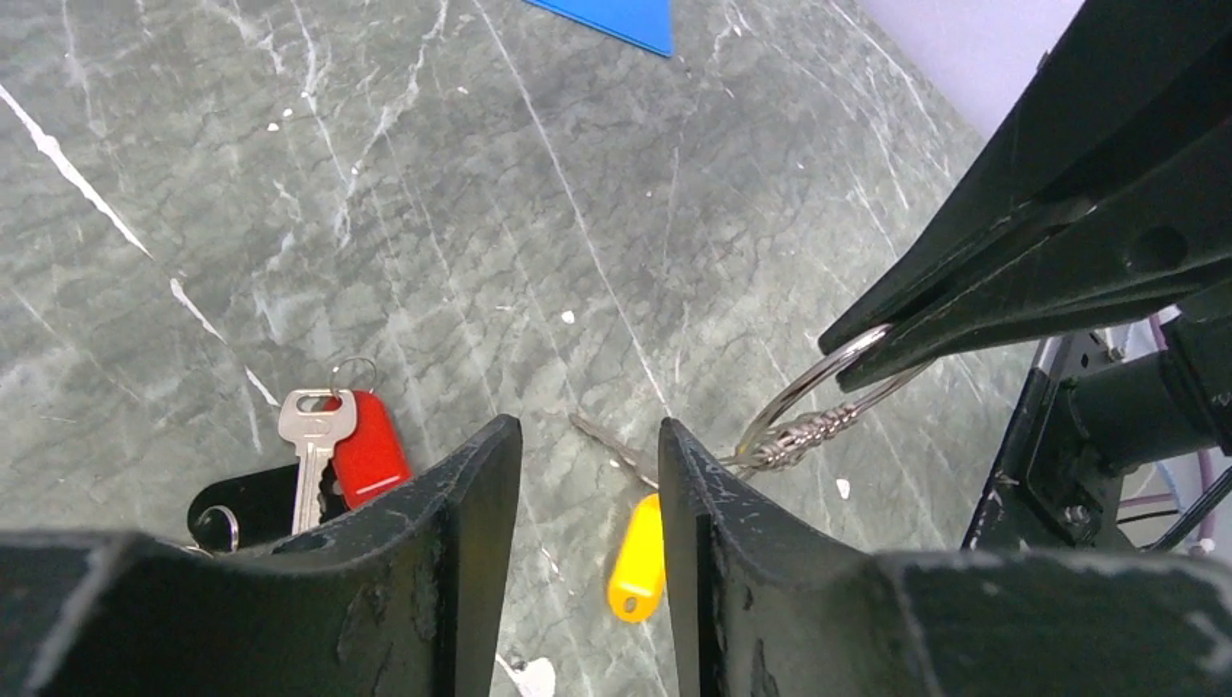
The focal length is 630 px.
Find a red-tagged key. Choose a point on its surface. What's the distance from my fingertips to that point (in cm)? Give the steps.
Where the fingertips would meet: at (588, 426), depth ≈ 14.9 cm
Red-tagged key: at (369, 463), depth ≈ 21.0 cm
Forward = object depth - fingertip depth = 21.0 - 14.9 = 6.1 cm
Right of the fingertips ≈ -7.6 cm
Down from the fingertips ≈ 2.0 cm
Distance = sqrt(forward^2 + right^2 + down^2) = sqrt(6.1^2 + (-7.6)^2 + 2.0^2) = 9.9 cm
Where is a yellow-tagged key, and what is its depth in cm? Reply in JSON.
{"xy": [639, 574], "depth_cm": 23.5}
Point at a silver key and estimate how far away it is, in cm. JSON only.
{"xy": [314, 429], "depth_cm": 21.1}
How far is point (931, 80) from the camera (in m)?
0.615
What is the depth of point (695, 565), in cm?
8.0
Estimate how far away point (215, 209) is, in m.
0.232
